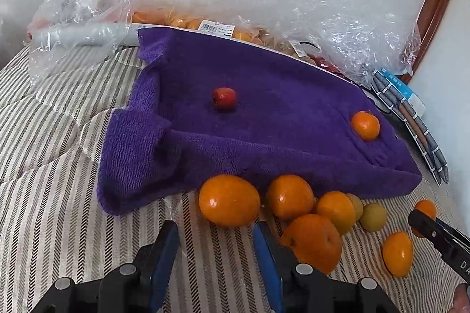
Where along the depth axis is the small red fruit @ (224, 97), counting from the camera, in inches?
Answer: approx. 7.6in
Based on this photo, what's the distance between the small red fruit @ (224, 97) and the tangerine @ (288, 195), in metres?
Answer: approx. 0.106m
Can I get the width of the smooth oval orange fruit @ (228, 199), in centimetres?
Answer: approx. 3.6cm
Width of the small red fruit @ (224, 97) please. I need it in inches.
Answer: approx. 0.8in
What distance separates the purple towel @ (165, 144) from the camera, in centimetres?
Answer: approx. 11.8cm
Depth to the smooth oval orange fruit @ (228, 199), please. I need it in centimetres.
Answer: approx. 12.2cm
